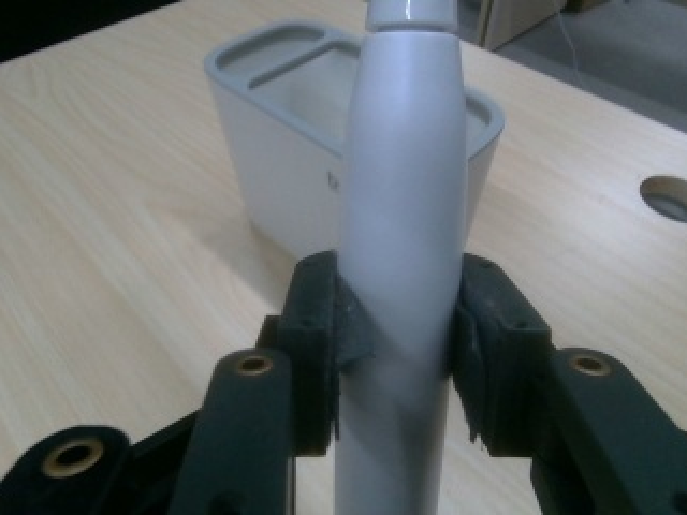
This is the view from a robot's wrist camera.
**Question:** Which one is more in the foreground, the point at (x=642, y=159) or the point at (x=572, y=342)?
**Answer:** The point at (x=572, y=342).

**Question:** camera to the point at (x=52, y=428) distance pls
**Answer:** 234 mm.

**Question:** Between the point at (x=316, y=104) and the point at (x=666, y=31), which is at greater depth?
**Answer:** The point at (x=666, y=31).

**Question:** How far apart are the point at (x=642, y=159) and the point at (x=666, y=31) in real space, point to point?
**Answer:** 1700 mm.

**Question:** Could you tell me how far apart the point at (x=572, y=342) and the point at (x=316, y=104) really are?
**Answer:** 204 mm.

**Question:** Estimate the camera's range to the point at (x=651, y=123).
**Answer:** 379 mm.

